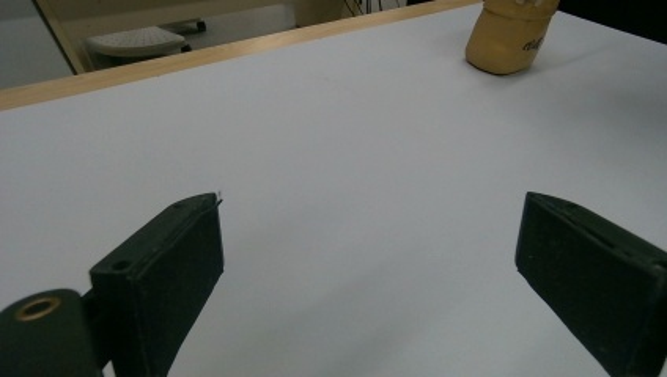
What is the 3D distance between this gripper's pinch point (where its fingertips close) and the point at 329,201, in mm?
129

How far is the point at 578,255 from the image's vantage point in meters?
0.07

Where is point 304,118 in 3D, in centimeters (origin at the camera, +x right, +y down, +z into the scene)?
(-2.7, -6.5, 31.4)

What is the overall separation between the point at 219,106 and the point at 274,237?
0.17 metres

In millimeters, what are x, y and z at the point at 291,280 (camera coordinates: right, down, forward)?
(-24, 53, 197)

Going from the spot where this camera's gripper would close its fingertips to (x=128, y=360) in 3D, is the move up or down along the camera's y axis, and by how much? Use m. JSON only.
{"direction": "down", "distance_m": 0.025}

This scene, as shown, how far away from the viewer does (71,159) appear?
0.27 metres

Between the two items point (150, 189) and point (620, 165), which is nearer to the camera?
point (150, 189)

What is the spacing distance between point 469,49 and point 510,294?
0.996 feet

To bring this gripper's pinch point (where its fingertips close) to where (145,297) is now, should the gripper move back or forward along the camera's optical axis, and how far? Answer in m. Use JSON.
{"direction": "back", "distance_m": 0.051}

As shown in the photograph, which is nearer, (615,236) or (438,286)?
(615,236)

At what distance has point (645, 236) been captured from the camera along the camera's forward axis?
8.83 inches

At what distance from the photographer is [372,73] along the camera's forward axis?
38.1 cm

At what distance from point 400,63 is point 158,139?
0.27m

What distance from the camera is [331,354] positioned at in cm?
16.8

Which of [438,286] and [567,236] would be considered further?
[438,286]

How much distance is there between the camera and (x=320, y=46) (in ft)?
1.41

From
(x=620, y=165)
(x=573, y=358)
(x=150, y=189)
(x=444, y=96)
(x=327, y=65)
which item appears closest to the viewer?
(x=573, y=358)

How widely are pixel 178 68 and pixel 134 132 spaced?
0.525 feet

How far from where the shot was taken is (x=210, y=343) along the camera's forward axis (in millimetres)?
170

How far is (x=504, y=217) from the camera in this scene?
0.23m

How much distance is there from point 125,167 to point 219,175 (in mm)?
76

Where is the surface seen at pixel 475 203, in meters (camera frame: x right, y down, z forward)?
(0.101, 0.010, 0.243)

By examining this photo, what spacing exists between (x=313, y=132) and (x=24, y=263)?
214 mm

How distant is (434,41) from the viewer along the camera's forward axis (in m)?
0.45

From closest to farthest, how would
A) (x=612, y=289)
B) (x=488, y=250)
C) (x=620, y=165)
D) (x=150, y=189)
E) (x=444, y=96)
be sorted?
1. (x=612, y=289)
2. (x=488, y=250)
3. (x=150, y=189)
4. (x=620, y=165)
5. (x=444, y=96)

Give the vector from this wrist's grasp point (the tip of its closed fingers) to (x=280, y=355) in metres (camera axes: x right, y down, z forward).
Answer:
(-0.036, 0.075, 0.054)
